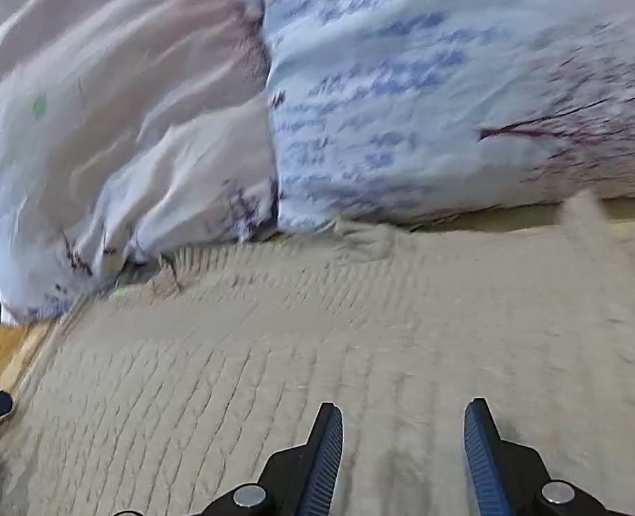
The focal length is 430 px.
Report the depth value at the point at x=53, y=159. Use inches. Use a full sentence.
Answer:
Judging by eye, the point at x=53, y=159 is 13.2 inches from the camera.
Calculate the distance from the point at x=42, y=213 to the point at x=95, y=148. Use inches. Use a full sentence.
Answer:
Measured in 3D, the distance from the point at x=42, y=213 to the point at x=95, y=148 is 3.9 inches.
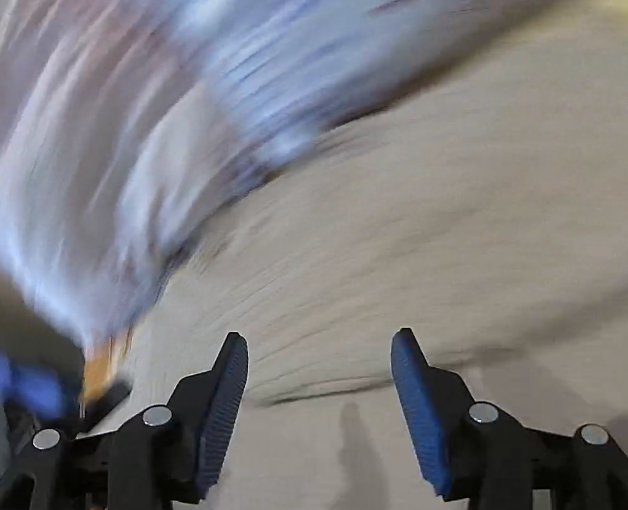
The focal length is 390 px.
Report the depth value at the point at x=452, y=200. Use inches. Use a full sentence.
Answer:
Judging by eye, the point at x=452, y=200 is 6.9 inches from the camera.
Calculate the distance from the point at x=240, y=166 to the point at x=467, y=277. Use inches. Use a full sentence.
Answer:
Measured in 3D, the distance from the point at x=240, y=166 to the point at x=467, y=277 is 9.0 inches.
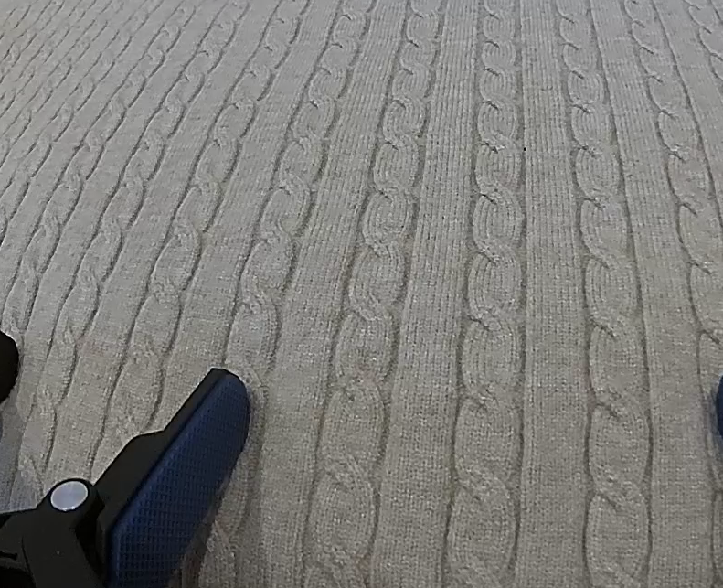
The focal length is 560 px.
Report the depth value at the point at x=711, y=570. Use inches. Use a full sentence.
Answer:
Judging by eye, the point at x=711, y=570 is 3.2 inches from the camera.
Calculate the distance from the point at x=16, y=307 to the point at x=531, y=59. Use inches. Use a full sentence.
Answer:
Measured in 3D, the distance from the point at x=16, y=307 to the point at x=531, y=59 is 7.0 inches.
